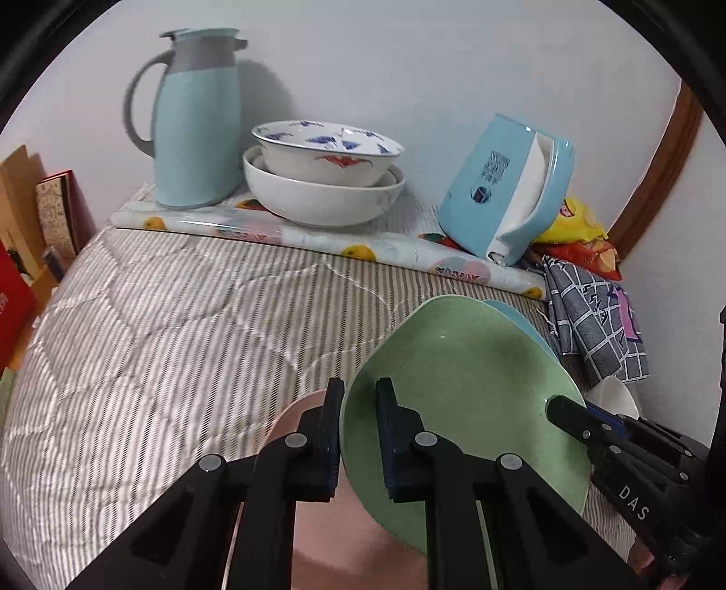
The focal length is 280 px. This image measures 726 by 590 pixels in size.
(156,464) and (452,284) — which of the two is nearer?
(156,464)

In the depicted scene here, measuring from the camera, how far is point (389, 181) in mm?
311

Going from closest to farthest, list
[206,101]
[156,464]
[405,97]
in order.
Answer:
1. [156,464]
2. [206,101]
3. [405,97]

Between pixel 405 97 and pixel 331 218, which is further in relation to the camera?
pixel 405 97

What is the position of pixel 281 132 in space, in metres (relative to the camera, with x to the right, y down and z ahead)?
(-0.103, -0.246, 0.304)

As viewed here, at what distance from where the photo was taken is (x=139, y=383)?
0.17 metres

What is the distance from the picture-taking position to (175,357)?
19.2cm

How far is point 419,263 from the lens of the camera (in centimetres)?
30.2

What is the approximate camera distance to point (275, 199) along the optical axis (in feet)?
0.83

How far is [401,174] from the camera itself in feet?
1.02

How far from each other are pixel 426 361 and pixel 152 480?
0.21m

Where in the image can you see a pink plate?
[295, 418]

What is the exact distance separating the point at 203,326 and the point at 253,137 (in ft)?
1.02

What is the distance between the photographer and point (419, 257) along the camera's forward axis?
0.30 metres

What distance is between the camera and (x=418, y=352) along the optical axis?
0.494 feet

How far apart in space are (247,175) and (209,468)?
0.28 meters

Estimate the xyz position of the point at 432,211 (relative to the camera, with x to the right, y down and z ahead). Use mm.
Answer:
(121, -173, 427)

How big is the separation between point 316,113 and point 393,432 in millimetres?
423
